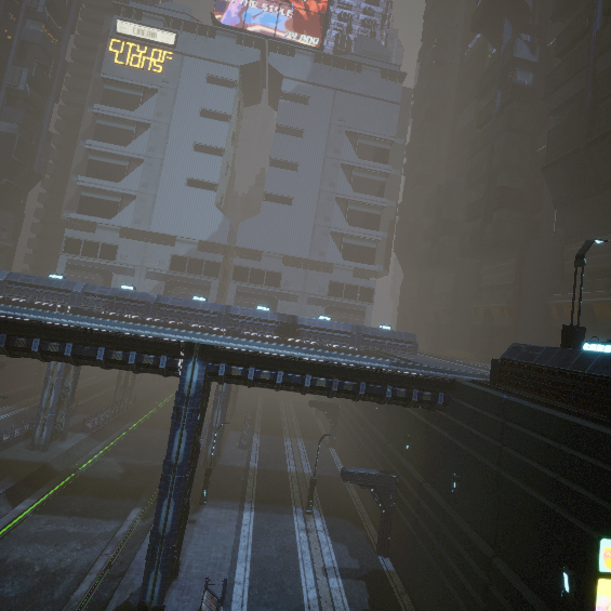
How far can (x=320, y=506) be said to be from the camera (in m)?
26.9

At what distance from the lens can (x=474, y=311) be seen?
40545 millimetres

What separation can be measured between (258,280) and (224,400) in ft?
94.5

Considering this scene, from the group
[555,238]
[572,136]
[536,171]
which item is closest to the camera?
[572,136]

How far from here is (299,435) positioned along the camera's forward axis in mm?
42750

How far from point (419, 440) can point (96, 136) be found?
63.4m

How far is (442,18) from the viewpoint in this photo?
61.1 m

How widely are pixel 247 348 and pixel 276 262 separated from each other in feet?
139

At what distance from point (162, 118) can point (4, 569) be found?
5797cm

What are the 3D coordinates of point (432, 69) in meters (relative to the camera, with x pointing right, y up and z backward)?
(22.84, 42.54, -60.01)

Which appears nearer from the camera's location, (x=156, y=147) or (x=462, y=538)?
(x=462, y=538)

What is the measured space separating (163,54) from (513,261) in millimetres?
61309

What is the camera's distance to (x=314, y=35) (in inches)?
2302

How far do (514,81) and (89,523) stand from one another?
5404 centimetres

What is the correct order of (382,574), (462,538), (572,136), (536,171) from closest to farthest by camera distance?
(462,538) → (382,574) → (572,136) → (536,171)

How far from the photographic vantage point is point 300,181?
5755 centimetres

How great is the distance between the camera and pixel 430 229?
5068 cm

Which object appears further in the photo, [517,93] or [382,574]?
[517,93]

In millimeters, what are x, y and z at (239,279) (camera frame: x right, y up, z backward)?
(-10630, 4364, -56369)

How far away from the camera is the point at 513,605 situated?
11970 mm

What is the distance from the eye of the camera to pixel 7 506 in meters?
23.0

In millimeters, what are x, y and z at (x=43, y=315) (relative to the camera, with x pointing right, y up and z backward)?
(-12284, -409, -16624)
